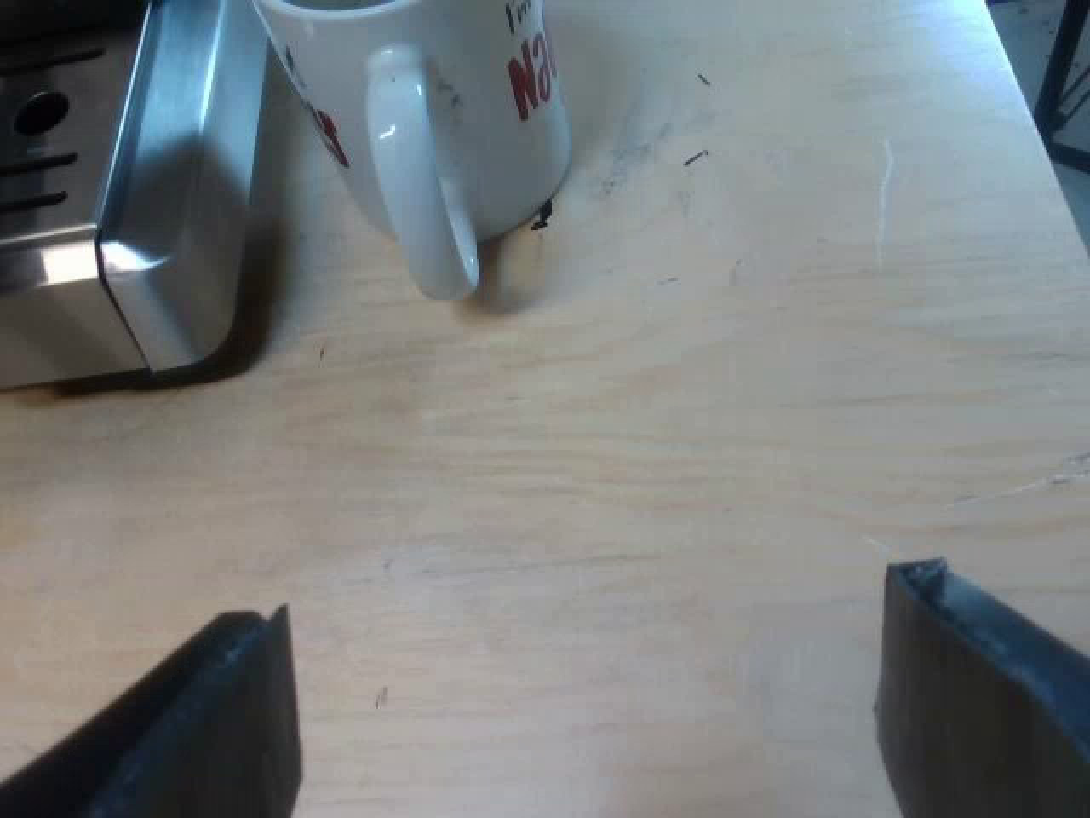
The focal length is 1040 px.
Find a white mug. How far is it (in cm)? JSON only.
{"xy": [435, 120], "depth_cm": 30.1}
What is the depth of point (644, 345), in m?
0.323
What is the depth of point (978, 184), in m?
0.333
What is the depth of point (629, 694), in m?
0.269
